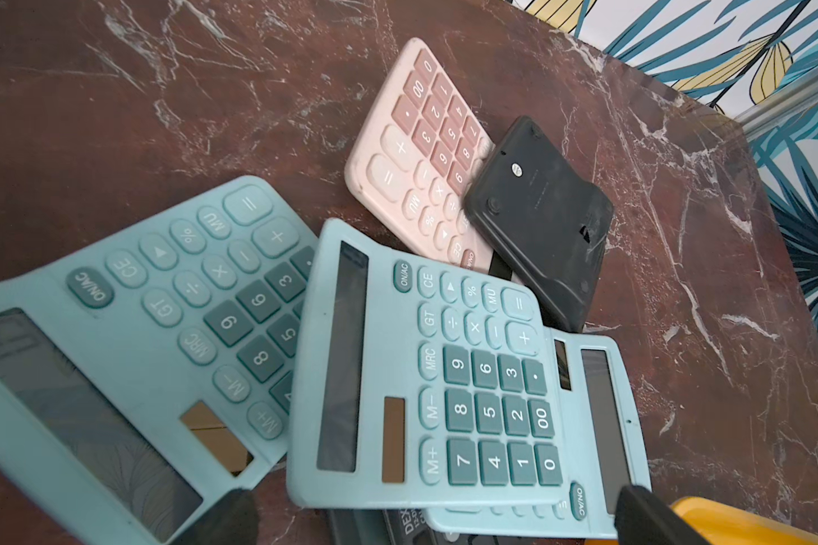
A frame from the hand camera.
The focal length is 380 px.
A person stands opposite the camera, facing it. Is 'reach left from the pink calculator at [423, 144]' the right advice for getting the light blue calculator at [109, 368]?
Answer: No
If y counts upward from the bottom of the image, does min(y of the light blue calculator at [109, 368], y of the pink calculator at [423, 144]) equal the y of the light blue calculator at [109, 368]?
Answer: Yes
Leaving out the nearer of the pink calculator at [423, 144] and the light blue calculator at [109, 368] to the camera, is the light blue calculator at [109, 368] the one left?
Answer: No
For a person standing opposite the camera and facing it, which side of the light blue calculator at [109, 368] is the pink calculator at [423, 144] on from their point of view, right or left?
Answer: Left
Would the pink calculator at [423, 144] need a longer hook than the light blue calculator at [109, 368] to pull it in to the camera?
Answer: Yes
